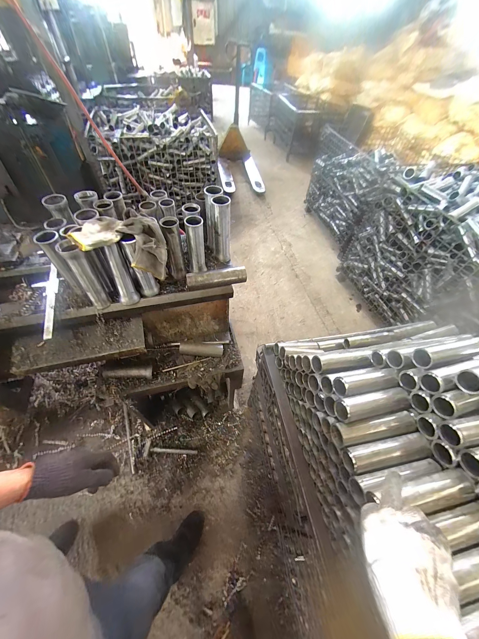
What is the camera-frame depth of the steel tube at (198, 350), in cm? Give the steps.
Edge pixels: (178, 350), (223, 350)
Real size across the view ≈ 18.0 cm
Size in pixels = 223 - 178 = 45 px
Focal length ≈ 240 px
Depth = focal length × real size / size in pixels = 240 × 18.0 / 45 = 96.0 cm
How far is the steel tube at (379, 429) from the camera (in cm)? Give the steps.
Edge pixels: (331, 436), (415, 418)
Real size across the view ≈ 17.6 cm
Size in pixels = √((415 - 331)² + (436 - 418)²) = 86 px
Depth = focal length × real size / size in pixels = 240 × 17.6 / 86 = 49.1 cm
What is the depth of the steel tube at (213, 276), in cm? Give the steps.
Edge pixels: (186, 283), (247, 273)
Real size across the view ≈ 19.1 cm
Size in pixels = √((247 - 186)² + (283 - 273)²) = 62 px
Depth = focal length × real size / size in pixels = 240 × 19.1 / 62 = 73.9 cm
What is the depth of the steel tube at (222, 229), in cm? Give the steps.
Edge pixels: (221, 195), (221, 263)
Real size across the view ≈ 22.2 cm
Size in pixels = 263 - 195 = 68 px
Depth = focal length × real size / size in pixels = 240 × 22.2 / 68 = 78.4 cm
